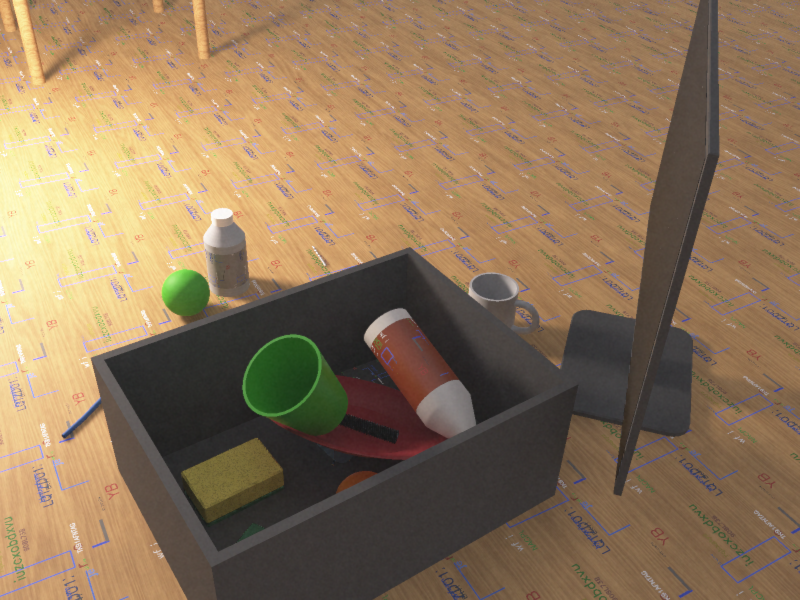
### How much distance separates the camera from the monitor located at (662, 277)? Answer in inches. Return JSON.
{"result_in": 30.6}

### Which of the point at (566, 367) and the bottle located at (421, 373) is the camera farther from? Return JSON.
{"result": "point at (566, 367)"}

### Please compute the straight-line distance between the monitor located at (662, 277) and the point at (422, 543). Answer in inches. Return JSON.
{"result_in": 13.8}

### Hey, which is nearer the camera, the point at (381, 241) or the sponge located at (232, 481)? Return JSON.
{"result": "sponge located at (232, 481)"}

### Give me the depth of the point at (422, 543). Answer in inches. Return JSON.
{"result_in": 32.6}

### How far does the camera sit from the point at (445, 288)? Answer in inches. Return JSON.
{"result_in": 38.5}

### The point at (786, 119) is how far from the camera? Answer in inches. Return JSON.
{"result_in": 71.3}

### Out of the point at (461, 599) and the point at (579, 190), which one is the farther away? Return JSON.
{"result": "point at (579, 190)"}

